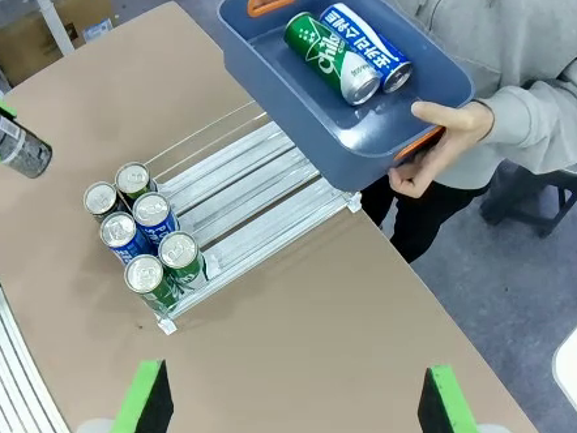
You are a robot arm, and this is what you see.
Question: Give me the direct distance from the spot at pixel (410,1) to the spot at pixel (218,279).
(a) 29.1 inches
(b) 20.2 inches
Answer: (b)

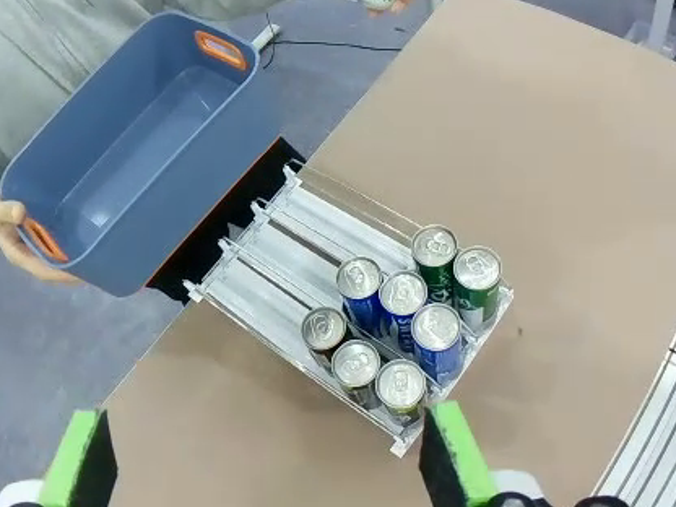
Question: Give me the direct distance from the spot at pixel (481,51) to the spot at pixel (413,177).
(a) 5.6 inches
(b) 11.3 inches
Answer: (b)

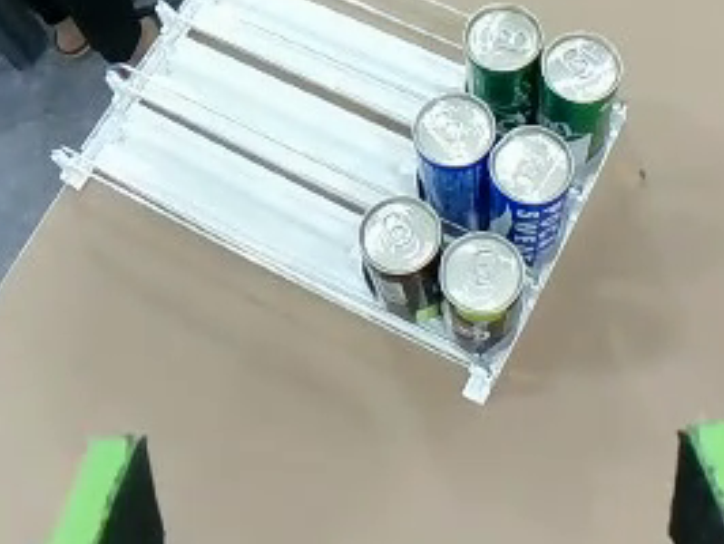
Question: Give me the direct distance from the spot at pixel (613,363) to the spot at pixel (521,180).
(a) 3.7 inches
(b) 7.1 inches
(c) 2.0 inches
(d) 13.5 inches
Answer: (b)

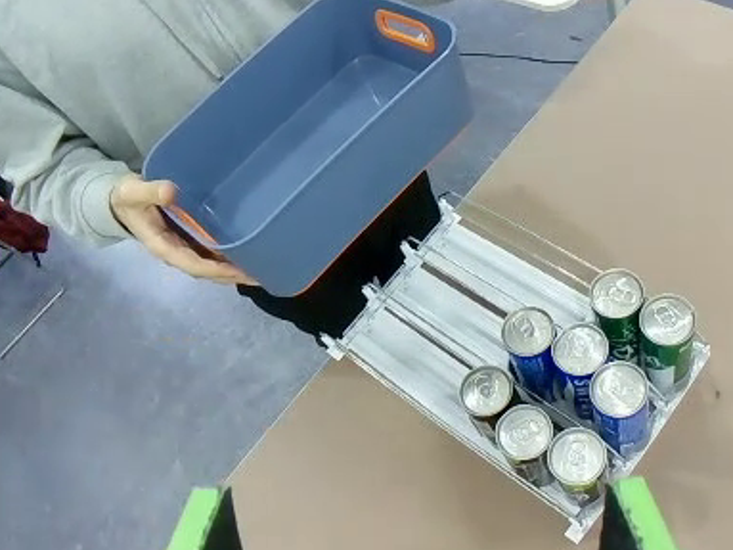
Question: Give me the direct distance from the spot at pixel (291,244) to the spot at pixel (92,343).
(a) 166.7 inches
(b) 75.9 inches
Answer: (b)

